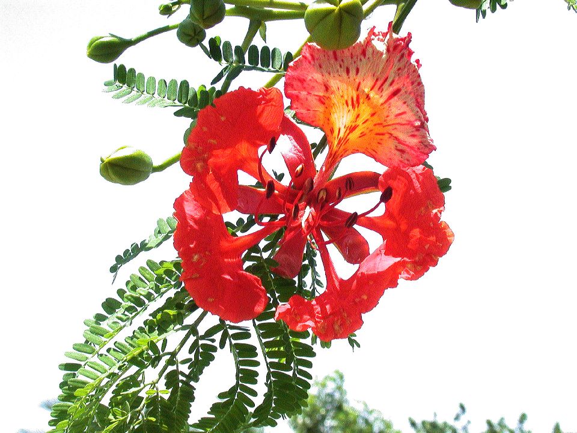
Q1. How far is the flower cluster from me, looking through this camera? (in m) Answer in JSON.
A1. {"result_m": 0.323}

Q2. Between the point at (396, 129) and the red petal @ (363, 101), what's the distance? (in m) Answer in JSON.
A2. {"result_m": 0.015}

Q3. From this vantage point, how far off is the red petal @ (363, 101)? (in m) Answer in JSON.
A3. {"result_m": 0.317}

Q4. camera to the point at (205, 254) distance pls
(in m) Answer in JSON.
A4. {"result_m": 0.301}

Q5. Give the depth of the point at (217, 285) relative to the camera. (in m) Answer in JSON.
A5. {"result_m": 0.301}

